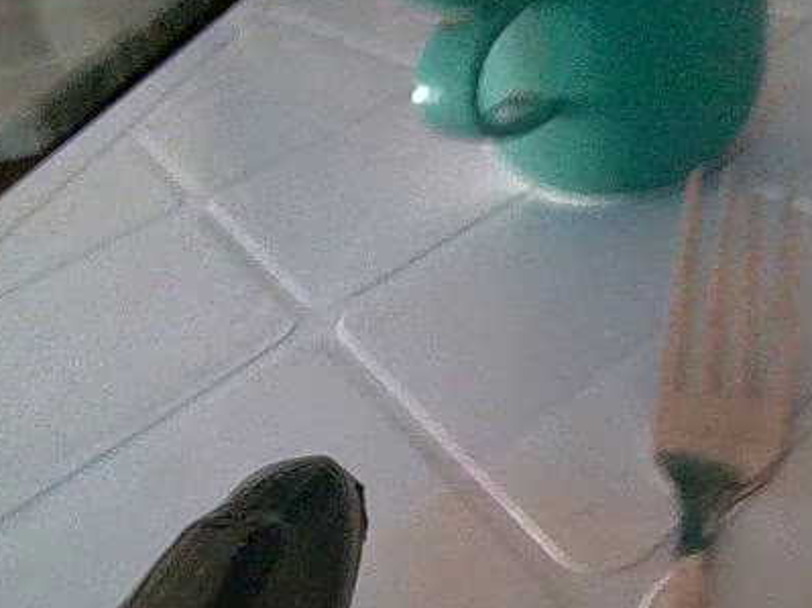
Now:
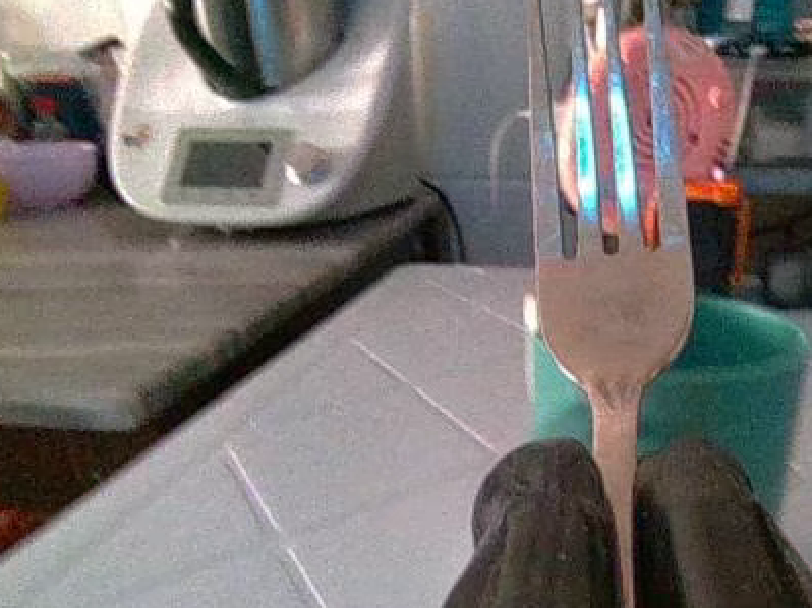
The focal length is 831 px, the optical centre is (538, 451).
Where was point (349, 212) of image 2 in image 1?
out of view
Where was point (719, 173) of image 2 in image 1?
out of view
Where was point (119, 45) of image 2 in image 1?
out of view
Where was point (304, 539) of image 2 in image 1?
[224, 194]
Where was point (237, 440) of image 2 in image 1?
[147, 124]
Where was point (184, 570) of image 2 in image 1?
[94, 247]
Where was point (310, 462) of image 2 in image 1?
[229, 126]
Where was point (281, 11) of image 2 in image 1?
out of view
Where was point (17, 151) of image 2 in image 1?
out of view
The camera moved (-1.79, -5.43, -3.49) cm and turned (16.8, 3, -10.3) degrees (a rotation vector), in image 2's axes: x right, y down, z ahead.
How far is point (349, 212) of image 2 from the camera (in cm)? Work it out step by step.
Match in image 1: out of view, so can't triangulate
Depth ≈ 82.8 cm
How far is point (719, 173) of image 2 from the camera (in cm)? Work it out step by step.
Match in image 1: out of view, so can't triangulate
Depth ≈ 60.1 cm
